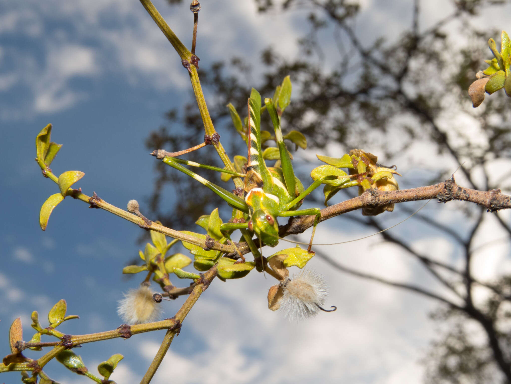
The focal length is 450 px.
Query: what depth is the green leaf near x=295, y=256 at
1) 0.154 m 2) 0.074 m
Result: 2) 0.074 m
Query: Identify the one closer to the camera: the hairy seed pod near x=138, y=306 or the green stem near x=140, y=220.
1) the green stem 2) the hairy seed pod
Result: 1) the green stem
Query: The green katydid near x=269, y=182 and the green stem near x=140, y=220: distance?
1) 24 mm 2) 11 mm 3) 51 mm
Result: 1) 24 mm
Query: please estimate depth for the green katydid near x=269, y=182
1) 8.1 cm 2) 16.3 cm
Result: 1) 8.1 cm
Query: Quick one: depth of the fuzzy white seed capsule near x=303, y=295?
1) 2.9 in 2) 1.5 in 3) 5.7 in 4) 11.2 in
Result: 1) 2.9 in
